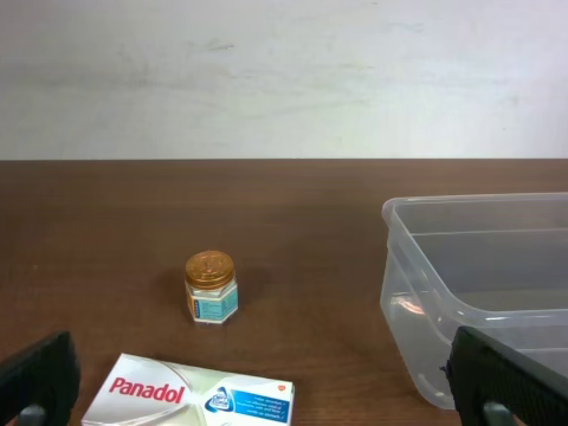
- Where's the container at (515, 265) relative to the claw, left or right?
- Right
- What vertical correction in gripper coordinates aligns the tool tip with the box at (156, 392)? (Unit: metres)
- Down: 0.132 meters
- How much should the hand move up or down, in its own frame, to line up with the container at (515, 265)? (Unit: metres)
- Down: 0.125 meters
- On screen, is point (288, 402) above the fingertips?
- No
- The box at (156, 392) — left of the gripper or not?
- Yes
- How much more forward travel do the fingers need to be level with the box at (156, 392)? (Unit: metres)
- ~0.094 meters
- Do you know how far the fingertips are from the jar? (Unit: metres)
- ~0.219 meters
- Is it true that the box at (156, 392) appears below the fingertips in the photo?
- Yes
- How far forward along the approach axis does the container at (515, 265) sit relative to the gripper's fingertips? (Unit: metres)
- ~0.225 meters
